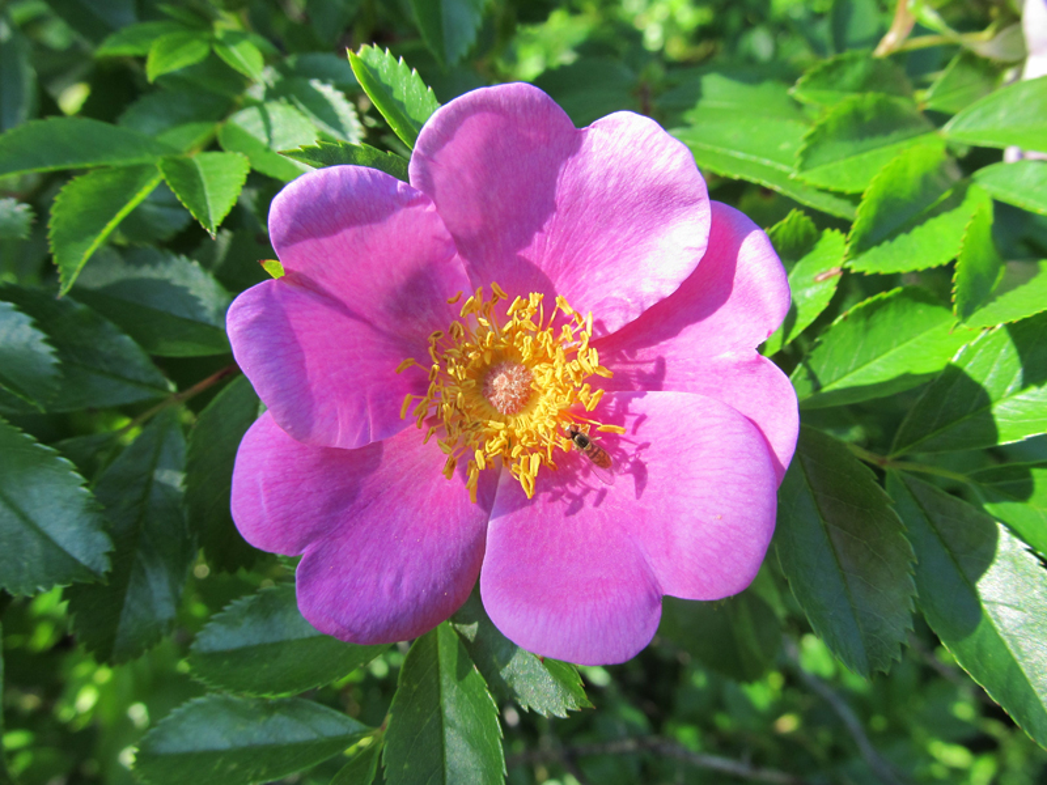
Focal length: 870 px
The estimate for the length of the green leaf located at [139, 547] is 3 cm.
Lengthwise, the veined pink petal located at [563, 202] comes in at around 3 cm.
